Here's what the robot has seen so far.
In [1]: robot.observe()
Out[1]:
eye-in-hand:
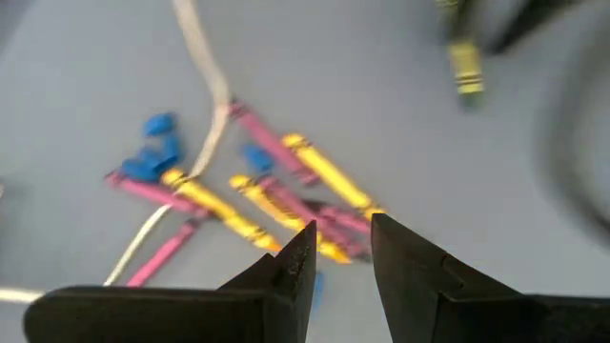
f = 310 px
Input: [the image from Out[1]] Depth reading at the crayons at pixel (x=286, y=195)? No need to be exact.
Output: approx. 20 cm
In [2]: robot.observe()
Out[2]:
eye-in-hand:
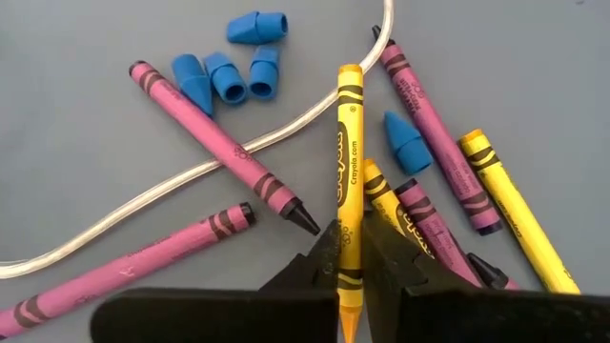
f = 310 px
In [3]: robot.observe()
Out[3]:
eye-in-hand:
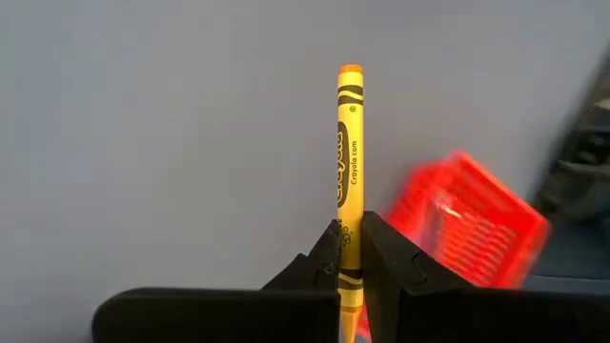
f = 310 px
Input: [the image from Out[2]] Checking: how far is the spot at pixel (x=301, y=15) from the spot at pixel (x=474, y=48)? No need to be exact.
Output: approx. 7 cm
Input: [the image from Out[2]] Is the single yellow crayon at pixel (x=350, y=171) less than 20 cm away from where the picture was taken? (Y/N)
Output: Y
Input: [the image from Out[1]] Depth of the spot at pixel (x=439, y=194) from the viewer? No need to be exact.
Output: approx. 21 cm
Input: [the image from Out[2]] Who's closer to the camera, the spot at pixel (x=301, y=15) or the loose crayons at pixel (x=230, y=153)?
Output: the loose crayons at pixel (x=230, y=153)
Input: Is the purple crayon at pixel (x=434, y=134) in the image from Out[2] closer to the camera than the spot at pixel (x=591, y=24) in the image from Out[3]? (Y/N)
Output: Y
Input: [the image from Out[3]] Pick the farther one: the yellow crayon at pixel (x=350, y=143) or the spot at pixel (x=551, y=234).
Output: the spot at pixel (x=551, y=234)
